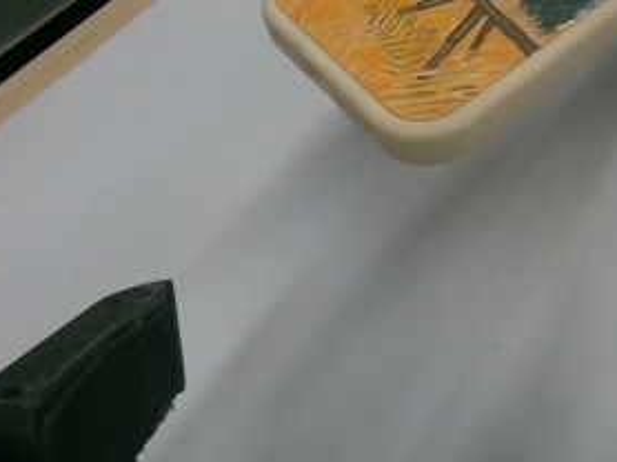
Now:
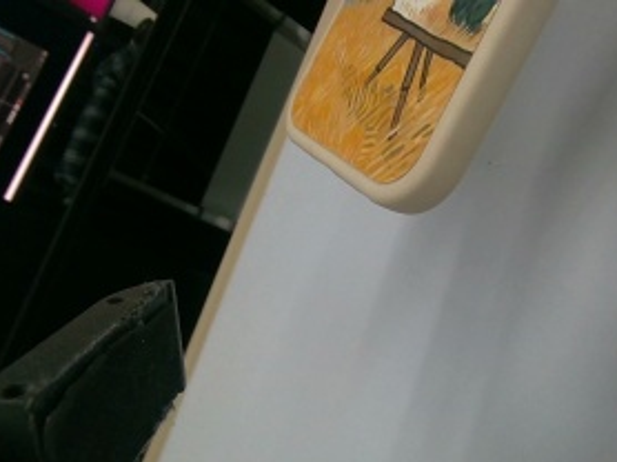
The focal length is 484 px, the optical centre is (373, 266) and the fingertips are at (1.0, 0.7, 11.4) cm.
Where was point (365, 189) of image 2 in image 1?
[368, 114]
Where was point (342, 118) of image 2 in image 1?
[358, 31]
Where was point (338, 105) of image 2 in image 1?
[354, 15]
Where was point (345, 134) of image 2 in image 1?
[357, 47]
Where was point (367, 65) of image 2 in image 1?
out of view
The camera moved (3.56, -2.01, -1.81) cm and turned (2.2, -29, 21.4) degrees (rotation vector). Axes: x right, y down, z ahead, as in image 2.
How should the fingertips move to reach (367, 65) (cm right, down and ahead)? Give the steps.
Match in image 1: out of view, so can't triangulate
Estimated depth ≈ 13.2 cm
Right of the camera = (x − centre x) × depth / focal length = (367 − 373) × 13.2 / 484 = -0.2 cm
Down from the camera = (y − centre y) × depth / focal length = (65 − 266) × 13.2 / 484 = -5.5 cm
From the fingertips = (right, down, depth) − fingertips = (-0.2, -5.5, 13.2) − (1.0, 0.7, 11.4) = (-1.2, -6.2, 1.8) cm
Would closing now pinch that exact spot? no
